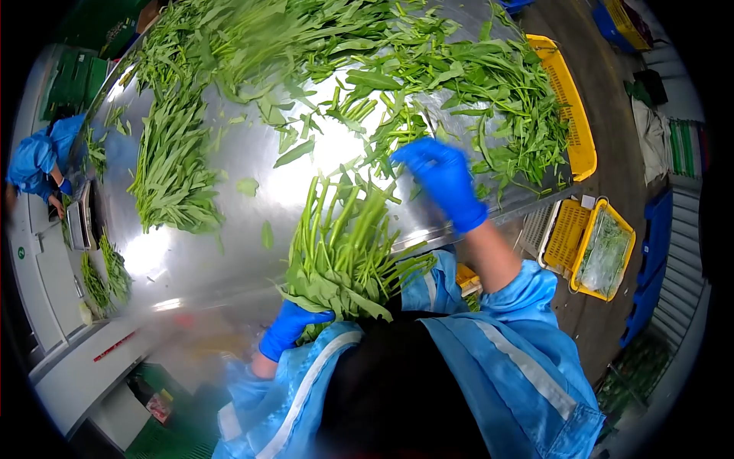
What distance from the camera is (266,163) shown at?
47.8 cm

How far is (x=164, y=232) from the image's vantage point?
55.5cm

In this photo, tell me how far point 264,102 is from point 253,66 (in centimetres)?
10.0

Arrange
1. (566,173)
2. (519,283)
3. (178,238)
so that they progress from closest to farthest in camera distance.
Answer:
1. (519,283)
2. (566,173)
3. (178,238)

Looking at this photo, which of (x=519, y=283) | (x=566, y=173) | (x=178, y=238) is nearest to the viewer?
(x=519, y=283)

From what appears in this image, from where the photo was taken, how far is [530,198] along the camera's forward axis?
0.459 metres

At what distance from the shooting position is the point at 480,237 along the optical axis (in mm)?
282

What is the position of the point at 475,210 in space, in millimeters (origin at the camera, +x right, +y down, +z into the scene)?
(150, -18, 279)

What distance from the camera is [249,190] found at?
494 millimetres

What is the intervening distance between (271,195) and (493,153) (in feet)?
1.646

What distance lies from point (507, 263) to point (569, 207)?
3.348 feet

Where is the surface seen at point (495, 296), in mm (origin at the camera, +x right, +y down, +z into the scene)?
(194, 103, 283)

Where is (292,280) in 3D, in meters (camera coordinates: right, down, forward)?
(-0.094, 0.079, 0.319)

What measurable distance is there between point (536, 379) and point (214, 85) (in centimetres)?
79.5

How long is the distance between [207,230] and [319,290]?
1.341 feet

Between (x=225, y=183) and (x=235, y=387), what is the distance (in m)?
0.442

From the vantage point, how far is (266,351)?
0.321 meters

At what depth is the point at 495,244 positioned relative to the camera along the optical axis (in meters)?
0.272

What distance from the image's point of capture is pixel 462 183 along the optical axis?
0.276 m

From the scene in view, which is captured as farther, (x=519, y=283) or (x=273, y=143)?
(x=273, y=143)

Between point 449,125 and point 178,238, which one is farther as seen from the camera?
point 178,238

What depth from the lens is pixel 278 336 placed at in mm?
317

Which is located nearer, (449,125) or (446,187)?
(446,187)
